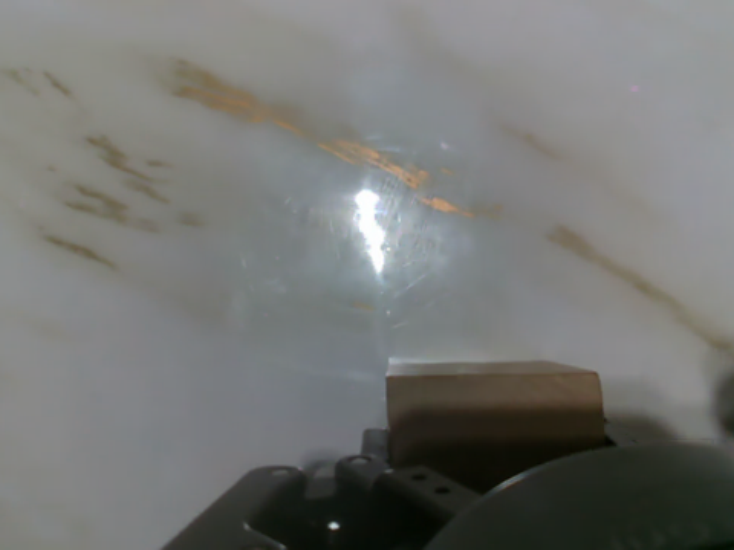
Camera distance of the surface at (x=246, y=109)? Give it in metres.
0.257 metres
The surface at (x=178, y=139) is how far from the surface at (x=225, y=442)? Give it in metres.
0.112 metres
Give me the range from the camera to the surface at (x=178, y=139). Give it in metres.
0.258 metres
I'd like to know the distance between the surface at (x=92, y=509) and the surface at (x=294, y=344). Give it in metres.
0.093 metres
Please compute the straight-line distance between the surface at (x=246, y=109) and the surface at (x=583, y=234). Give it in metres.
0.132 metres
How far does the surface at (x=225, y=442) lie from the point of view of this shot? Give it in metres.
0.249 metres
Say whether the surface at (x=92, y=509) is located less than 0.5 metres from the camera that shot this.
yes
